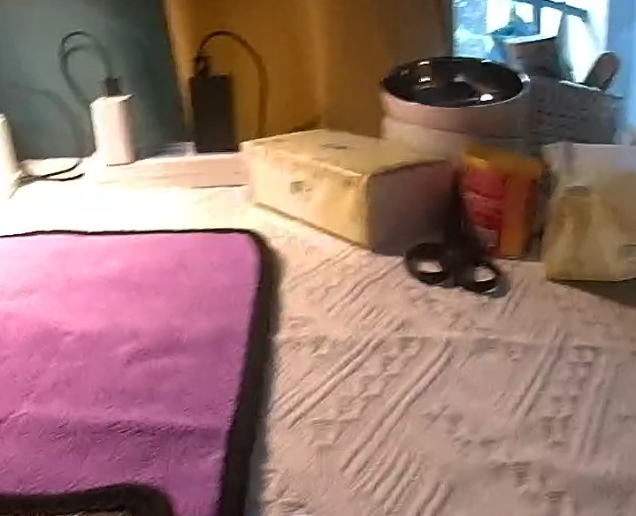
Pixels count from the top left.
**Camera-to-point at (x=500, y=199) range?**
around 344 millimeters

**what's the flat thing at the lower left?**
purple mat with dark edging

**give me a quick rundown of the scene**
A tabletop with a pale, textured cloth holds a purple cloth mat, a pair of dark-handled scissors and some yellowish packages. Behind them are plugged-in adapters with cables and a round container with a dark interior. Bright light comes in at the top right.

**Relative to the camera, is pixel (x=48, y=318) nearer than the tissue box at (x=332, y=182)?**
yep

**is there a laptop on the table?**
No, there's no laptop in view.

